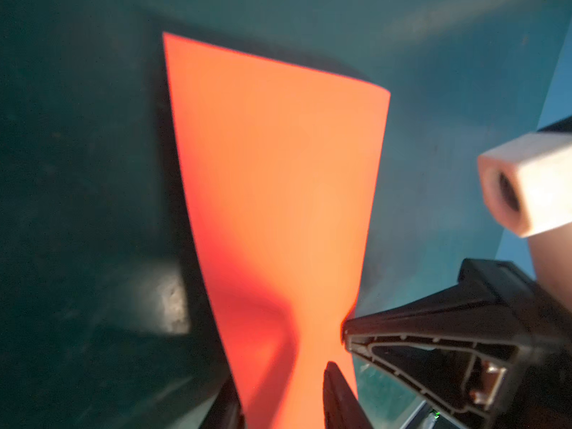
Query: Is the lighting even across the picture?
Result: No, dark on the left, with glare
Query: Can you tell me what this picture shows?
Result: A bright orange sheet lies on a dark teal surface, with black gripper fingers reaching in from the lower right.
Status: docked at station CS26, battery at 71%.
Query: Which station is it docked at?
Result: It is docked at station CS26.
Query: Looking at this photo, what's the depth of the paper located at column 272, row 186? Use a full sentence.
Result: The picture puts the paper located at column 272, row 186 at a depth of 8.1 centimetres.
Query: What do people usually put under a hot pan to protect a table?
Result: A trivet
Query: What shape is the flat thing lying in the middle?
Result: It is roughly a long rectangle, with a slight bend toward the bottom.
